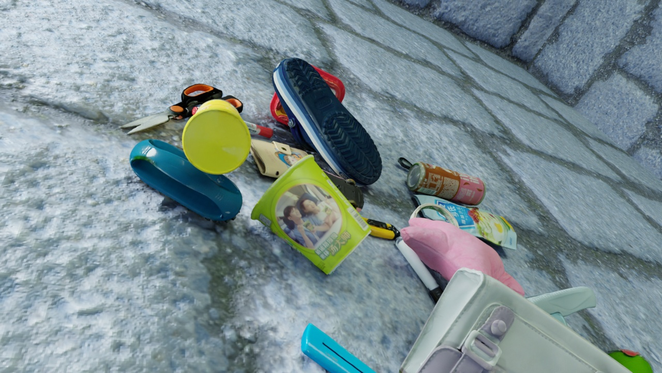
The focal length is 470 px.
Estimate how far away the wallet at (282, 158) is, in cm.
74.5
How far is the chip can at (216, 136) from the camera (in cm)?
59.8
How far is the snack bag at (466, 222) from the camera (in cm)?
86.5
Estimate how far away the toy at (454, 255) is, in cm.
67.5
